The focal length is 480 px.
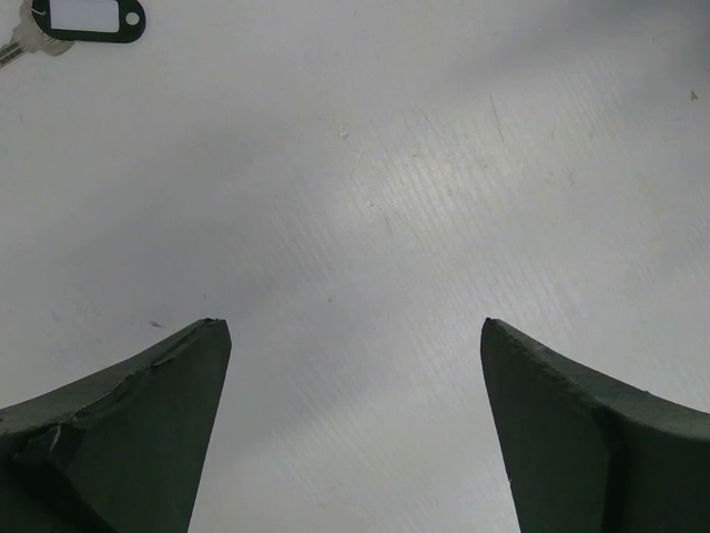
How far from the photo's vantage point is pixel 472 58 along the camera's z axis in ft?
0.79

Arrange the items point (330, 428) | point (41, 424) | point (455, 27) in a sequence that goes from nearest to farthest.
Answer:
point (41, 424), point (455, 27), point (330, 428)

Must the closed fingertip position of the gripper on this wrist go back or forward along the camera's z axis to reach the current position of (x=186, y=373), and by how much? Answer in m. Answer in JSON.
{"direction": "back", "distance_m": 0.034}

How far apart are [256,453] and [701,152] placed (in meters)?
0.29

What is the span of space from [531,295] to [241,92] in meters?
0.18

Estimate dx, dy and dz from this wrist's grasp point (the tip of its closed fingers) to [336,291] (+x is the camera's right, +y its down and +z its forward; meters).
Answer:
(-0.009, -0.007, 0.100)

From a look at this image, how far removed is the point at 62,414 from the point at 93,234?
185 millimetres

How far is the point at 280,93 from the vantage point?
23.5 centimetres

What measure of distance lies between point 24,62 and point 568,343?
1.006ft

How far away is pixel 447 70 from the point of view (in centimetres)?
23.9

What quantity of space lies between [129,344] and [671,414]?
0.24 metres

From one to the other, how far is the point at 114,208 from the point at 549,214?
220 millimetres

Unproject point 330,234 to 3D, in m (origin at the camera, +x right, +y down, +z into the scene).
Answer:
(-0.013, -0.016, 0.245)

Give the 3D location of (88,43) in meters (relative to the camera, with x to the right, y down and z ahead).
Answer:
(-0.125, -0.104, 0.225)

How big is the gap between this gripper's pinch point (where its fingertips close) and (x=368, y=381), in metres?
0.12

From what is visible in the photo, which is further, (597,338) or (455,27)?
(597,338)

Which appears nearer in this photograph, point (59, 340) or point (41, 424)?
point (41, 424)

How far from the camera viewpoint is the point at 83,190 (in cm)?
23.3

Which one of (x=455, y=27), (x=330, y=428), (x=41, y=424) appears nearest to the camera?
(x=41, y=424)

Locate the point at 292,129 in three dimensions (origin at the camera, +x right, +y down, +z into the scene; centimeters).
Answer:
(-3.1, -6.7, 23.7)

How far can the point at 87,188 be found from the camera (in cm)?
23.3

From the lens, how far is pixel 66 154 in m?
0.23

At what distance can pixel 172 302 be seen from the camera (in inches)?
9.57

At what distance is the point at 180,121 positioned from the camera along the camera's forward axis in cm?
23.3

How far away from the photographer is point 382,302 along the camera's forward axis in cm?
25.2

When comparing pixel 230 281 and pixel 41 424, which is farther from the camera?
pixel 230 281

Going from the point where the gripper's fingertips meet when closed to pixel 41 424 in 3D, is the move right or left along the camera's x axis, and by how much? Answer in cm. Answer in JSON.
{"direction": "left", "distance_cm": 4.4}
